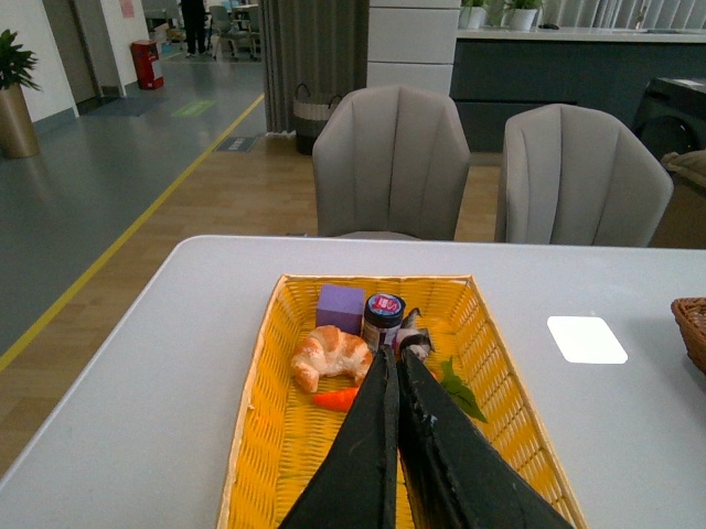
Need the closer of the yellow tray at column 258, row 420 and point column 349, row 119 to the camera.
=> The yellow tray at column 258, row 420
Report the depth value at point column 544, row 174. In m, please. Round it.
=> 1.15 metres
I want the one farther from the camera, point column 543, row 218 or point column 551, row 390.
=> Point column 543, row 218
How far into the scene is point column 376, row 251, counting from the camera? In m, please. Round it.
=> 0.83 metres
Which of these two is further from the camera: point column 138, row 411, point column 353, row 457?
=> Point column 138, row 411
